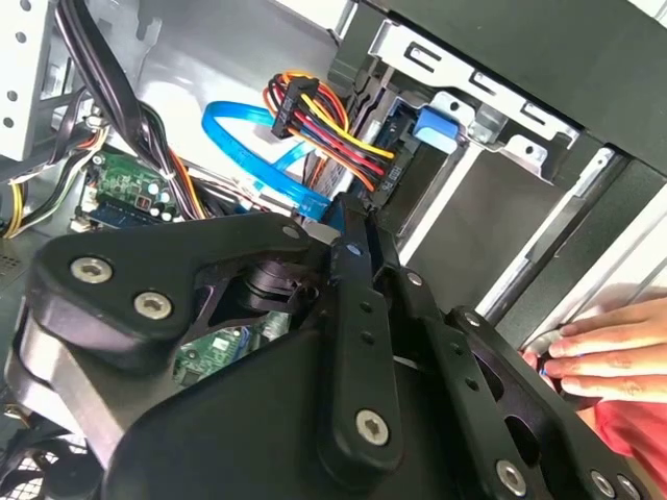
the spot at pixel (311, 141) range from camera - 16.3 centimetres
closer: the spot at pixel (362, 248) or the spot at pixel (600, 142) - The spot at pixel (362, 248)
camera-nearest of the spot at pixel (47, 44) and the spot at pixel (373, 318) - The spot at pixel (373, 318)
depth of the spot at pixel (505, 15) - 12.7 centimetres
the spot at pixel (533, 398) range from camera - 9.5 centimetres
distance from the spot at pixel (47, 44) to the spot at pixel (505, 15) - 15.1 centimetres
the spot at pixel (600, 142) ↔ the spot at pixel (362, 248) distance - 10.0 centimetres
